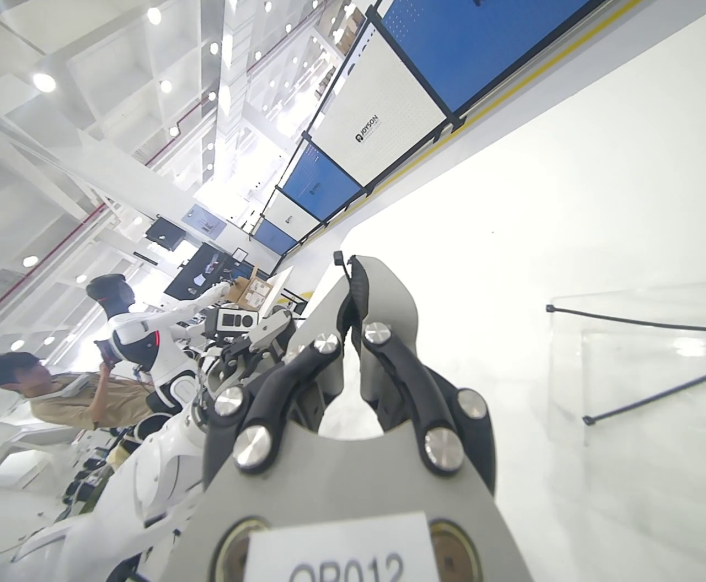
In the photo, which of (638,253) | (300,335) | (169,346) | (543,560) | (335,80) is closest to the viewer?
(300,335)

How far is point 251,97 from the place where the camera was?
5.538 m

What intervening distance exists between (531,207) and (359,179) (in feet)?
10.268

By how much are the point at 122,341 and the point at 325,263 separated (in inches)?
83.07

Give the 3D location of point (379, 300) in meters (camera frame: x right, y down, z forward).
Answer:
(0.009, 0.009, 0.097)

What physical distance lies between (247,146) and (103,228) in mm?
3447

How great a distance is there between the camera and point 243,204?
18.824 ft

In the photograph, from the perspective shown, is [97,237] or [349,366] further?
[97,237]

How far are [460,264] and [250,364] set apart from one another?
0.283 metres

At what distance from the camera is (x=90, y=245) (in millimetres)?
4978

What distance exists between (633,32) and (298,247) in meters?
4.745

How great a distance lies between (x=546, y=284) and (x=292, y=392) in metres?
0.249

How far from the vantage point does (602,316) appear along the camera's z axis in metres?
0.181

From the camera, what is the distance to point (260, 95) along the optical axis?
558.2cm

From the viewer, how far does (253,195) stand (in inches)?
226.47

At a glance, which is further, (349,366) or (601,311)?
(349,366)

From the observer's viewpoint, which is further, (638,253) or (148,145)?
(148,145)

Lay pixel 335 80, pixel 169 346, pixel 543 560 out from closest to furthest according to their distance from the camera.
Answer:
1. pixel 543 560
2. pixel 169 346
3. pixel 335 80

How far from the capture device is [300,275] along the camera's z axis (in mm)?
3764

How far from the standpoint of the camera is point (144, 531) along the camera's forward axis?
0.912 feet

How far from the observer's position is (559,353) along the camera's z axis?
0.624 feet

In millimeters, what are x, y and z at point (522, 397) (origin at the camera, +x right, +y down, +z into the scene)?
(128, 93, 193)

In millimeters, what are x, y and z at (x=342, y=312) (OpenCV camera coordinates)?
(-6, 14, 101)
